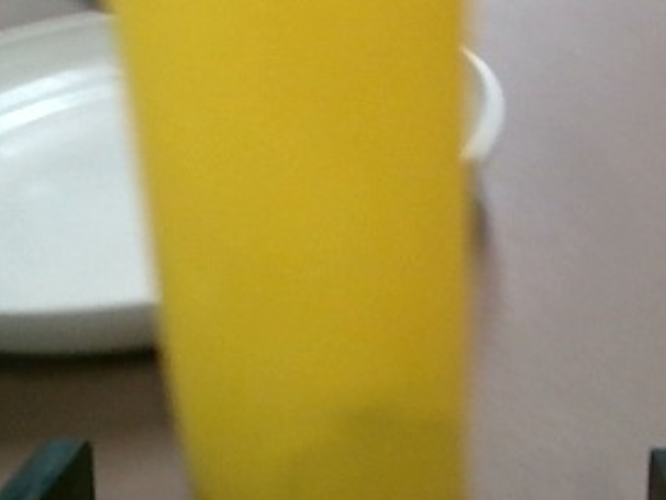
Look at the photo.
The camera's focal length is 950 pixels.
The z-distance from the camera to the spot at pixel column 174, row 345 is 141 mm.
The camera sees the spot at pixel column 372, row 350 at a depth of 130 mm.
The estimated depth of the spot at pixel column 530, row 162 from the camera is 286 mm.
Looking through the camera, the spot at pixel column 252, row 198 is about 117 mm away.
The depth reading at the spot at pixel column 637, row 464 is 179 mm.
